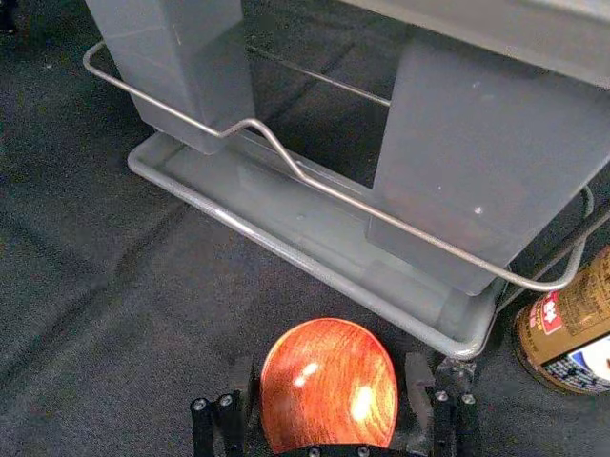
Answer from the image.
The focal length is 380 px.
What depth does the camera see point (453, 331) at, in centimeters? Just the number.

18.6

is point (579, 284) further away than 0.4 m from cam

No

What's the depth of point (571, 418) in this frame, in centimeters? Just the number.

17.8

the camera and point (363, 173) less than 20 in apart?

Yes

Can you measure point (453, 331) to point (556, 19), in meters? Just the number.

0.151

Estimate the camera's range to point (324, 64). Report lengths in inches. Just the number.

12.8

